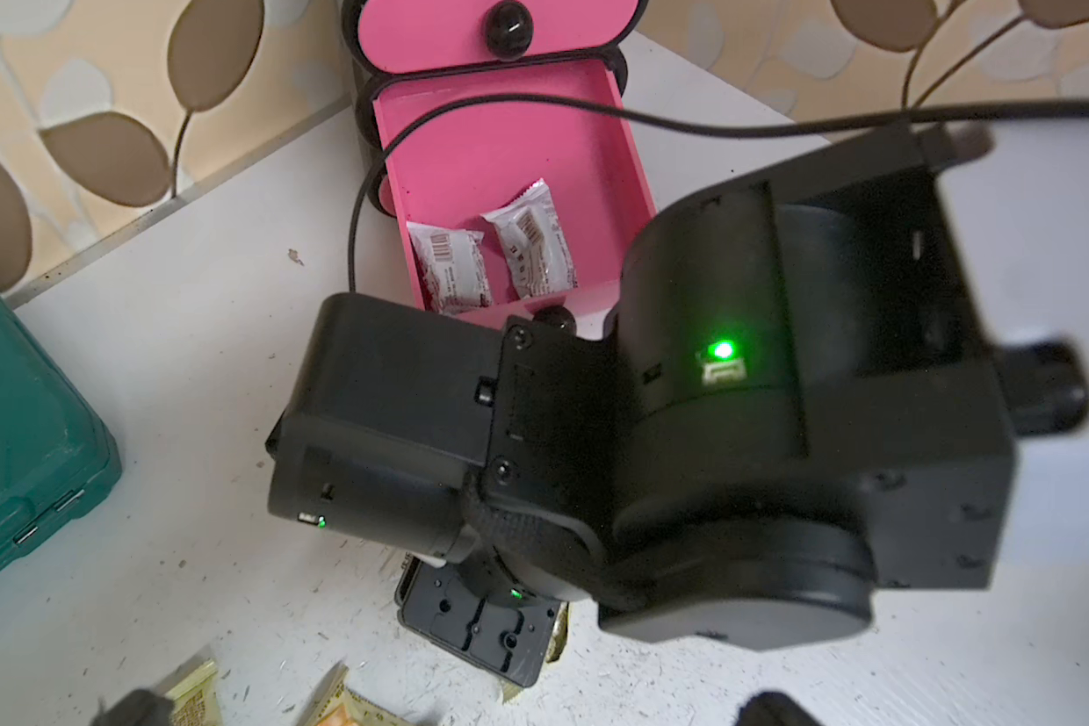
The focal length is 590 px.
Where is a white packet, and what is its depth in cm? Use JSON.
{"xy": [529, 230], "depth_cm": 43.0}
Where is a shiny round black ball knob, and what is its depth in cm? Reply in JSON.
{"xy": [511, 18], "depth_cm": 36.3}
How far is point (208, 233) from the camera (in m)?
0.481
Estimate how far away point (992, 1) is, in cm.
47.1
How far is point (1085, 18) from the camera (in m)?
0.440
